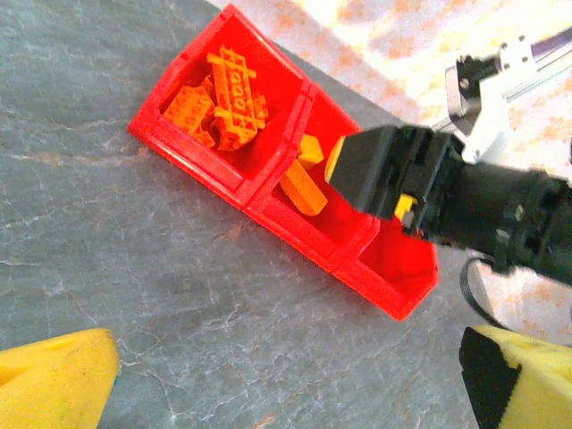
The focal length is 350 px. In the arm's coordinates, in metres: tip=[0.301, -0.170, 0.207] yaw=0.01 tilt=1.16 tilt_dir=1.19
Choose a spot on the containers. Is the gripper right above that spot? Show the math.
Containers: at (193, 163)
Spot straight below the gripper: (86, 395)
Error right in the picture ≈ 0.029 m
Error up in the picture ≈ 0.183 m
Picture right, in the arm's axes = (cos(yaw), sin(yaw)) = (cos(0.01), sin(0.01)) = (1.000, 0.010)
Picture up, in the arm's axes = (-sin(yaw), cos(yaw)) = (-0.010, 1.000)
Move = error right × picture right + error up × picture up = 0.029 × (1.000, 0.010) + 0.183 × (-0.010, 1.000) = (0.027, 0.183) m
New position = tip + move = (0.301, -0.170) + (0.027, 0.183) = (0.328, 0.013) m
Length of the move = √(0.027² + 0.183²) = 0.185 m
Lined up (within 0.02 m)? 0.185 ≥ 0.02, so no
